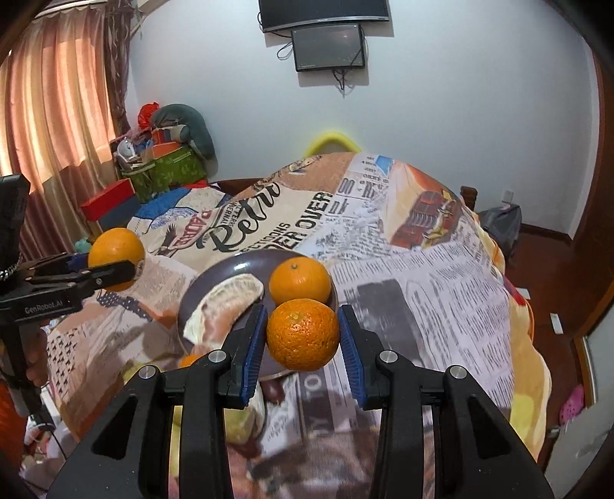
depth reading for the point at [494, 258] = 15.9 inches.
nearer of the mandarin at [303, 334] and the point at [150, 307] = The mandarin at [303, 334].
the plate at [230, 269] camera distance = 12.7 inches.
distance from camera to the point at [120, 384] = 7.2 inches.
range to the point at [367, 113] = 46.2 inches.
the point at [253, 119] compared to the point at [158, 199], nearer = The point at [158, 199].
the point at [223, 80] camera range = 48.4 inches.
